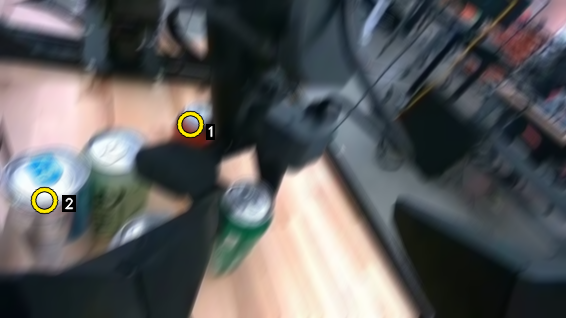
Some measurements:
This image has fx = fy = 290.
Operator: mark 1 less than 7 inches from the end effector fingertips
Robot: Nope
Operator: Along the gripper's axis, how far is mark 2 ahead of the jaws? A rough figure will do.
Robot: 3 inches
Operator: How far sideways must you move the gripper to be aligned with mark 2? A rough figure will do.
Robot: Left 7 inches
